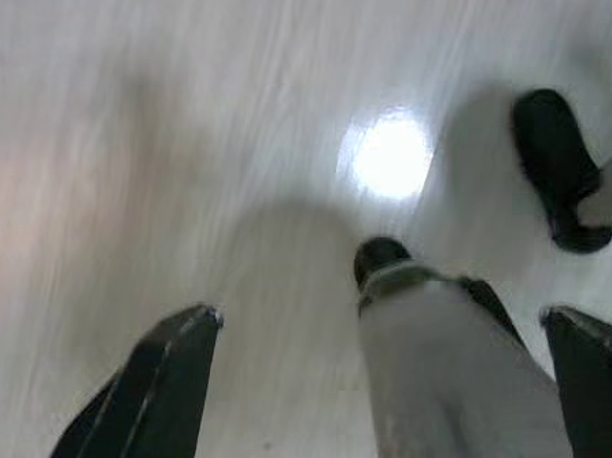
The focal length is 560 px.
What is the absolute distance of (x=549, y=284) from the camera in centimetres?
60.0

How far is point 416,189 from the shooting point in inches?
23.15

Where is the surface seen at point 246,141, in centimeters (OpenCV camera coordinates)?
(-6.0, -8.8, 57.5)

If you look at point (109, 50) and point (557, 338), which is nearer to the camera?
point (557, 338)

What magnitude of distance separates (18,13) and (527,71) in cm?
50.9

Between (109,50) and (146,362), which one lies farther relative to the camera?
(109,50)

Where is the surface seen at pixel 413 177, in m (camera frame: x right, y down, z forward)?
(0.114, -0.054, 0.586)

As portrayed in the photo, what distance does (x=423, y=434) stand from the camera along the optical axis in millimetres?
140

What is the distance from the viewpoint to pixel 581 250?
0.56 meters

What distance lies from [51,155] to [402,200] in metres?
0.36

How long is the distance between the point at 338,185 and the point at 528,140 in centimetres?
19.8

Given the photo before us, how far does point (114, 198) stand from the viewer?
0.58 meters

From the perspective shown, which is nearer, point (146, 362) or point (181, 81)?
point (146, 362)

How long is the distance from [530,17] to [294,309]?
388 millimetres

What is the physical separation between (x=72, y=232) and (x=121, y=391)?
55.0 centimetres

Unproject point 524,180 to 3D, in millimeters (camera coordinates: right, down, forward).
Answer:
(234, -52, 586)

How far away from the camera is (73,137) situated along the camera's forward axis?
1.883 ft

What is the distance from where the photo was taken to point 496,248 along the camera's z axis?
1.954ft

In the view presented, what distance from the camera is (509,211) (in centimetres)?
59.1

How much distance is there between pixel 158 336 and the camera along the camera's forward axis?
3.56 inches

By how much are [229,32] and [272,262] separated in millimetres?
236
